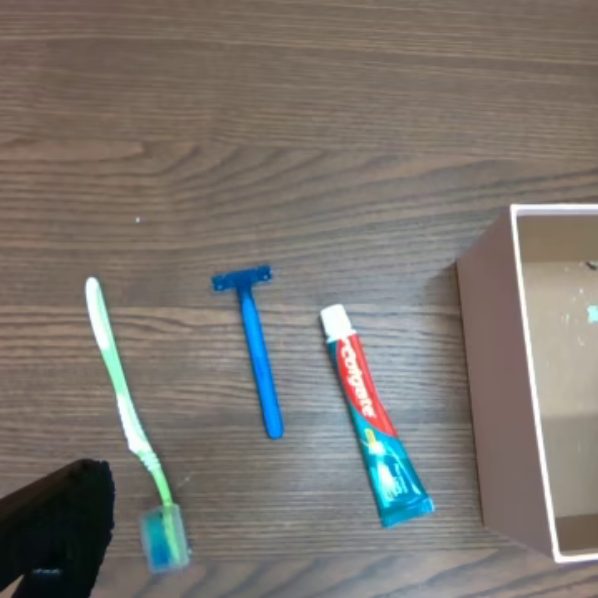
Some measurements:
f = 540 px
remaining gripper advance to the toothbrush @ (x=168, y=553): 147 mm.
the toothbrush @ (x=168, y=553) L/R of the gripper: Left.
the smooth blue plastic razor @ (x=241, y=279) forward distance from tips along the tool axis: 260 mm.
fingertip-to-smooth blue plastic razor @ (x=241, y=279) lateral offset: Left: 84 mm.
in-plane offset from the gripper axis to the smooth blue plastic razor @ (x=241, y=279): Left: 84 mm, then down: 75 mm.
